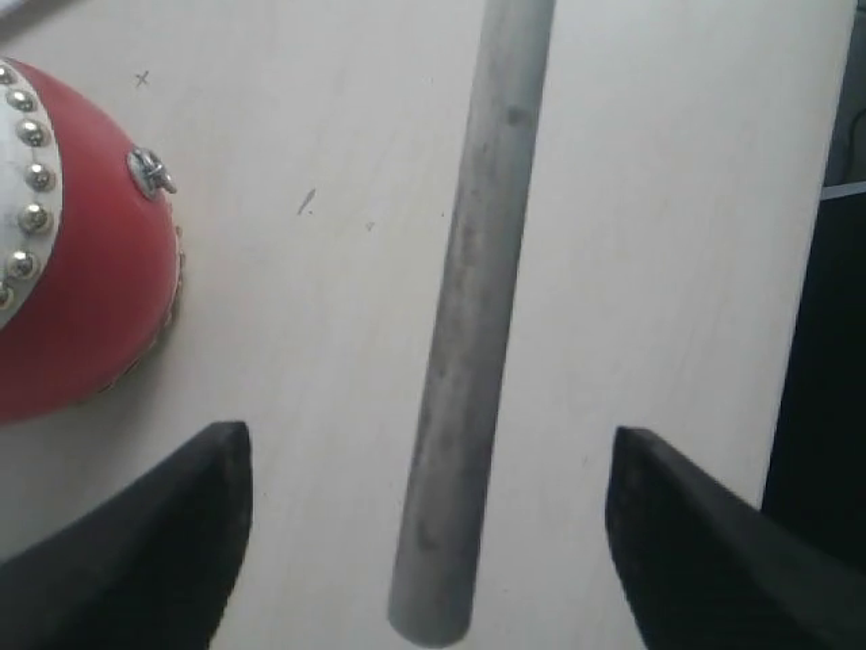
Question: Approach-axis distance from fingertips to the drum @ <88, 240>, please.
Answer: approx. 11.3 centimeters

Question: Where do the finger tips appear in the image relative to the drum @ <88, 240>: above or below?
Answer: below

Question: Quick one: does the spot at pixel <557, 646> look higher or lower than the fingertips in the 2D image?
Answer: lower

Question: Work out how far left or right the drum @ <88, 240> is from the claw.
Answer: 11.4 centimeters to the left

